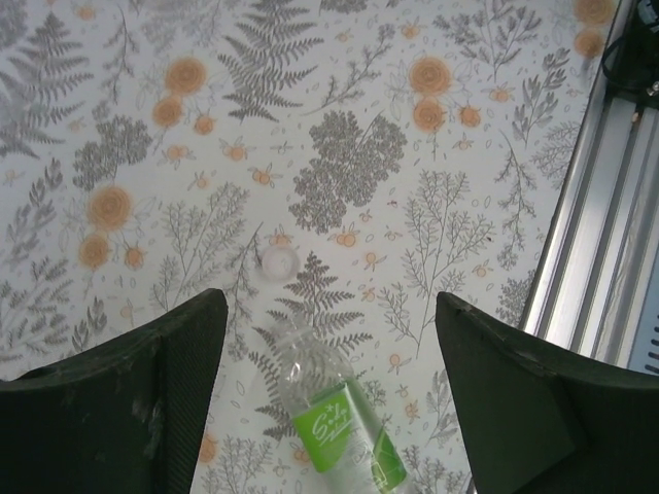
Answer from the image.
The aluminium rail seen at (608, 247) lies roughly 32 cm from the fingertips.
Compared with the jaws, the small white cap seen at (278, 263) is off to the left.
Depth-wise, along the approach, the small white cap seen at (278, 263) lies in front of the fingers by 14 cm.
